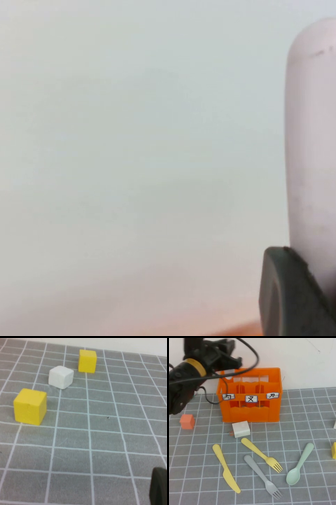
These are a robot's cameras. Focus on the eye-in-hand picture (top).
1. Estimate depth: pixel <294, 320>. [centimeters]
Roughly 7.7 centimeters from the viewpoint.
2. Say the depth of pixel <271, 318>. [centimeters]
Around 10.0 centimeters.
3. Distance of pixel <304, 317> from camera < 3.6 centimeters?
No.
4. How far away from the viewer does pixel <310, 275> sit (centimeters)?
That's 9.5 centimeters.
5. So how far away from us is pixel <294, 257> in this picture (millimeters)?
Around 106 millimeters.
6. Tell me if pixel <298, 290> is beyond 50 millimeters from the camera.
Yes.
